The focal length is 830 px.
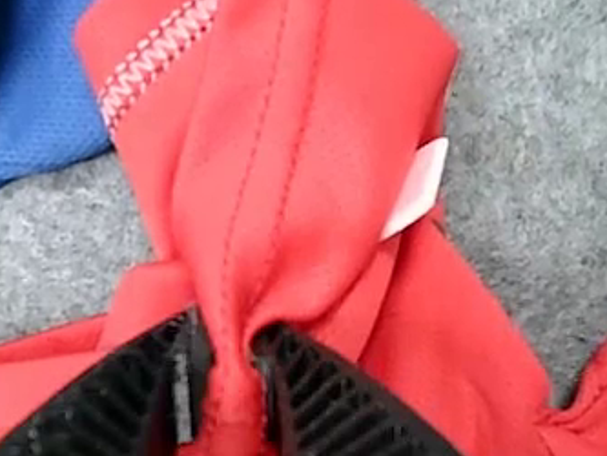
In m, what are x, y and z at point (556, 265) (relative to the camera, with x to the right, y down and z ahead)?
(0.049, 0.007, 0.164)

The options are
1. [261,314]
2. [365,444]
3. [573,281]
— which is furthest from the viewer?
[573,281]

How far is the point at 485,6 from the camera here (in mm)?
158

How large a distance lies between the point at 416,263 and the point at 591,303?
41 mm

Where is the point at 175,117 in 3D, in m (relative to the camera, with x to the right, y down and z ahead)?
(-0.021, -0.018, 0.136)

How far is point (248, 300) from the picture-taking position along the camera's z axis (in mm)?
131

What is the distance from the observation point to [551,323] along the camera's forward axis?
0.540 feet

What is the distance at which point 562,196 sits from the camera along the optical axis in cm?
16.2

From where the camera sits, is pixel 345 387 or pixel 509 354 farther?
pixel 509 354

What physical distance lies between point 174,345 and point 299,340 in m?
0.019

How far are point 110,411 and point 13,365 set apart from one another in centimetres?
5.1

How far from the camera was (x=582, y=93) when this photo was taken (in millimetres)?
161

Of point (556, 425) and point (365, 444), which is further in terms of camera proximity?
point (556, 425)

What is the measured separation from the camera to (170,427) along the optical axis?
11.7 cm

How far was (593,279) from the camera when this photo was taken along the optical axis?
0.539 feet

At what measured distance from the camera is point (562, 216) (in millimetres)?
163

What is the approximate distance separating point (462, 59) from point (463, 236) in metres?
0.034

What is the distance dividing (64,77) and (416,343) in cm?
8.1

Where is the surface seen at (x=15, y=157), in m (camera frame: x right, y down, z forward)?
(-0.054, -0.013, 0.152)

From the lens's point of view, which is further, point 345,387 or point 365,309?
point 365,309

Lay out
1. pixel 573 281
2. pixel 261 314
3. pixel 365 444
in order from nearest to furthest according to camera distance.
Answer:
pixel 365 444
pixel 261 314
pixel 573 281

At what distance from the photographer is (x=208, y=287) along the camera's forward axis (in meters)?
0.130
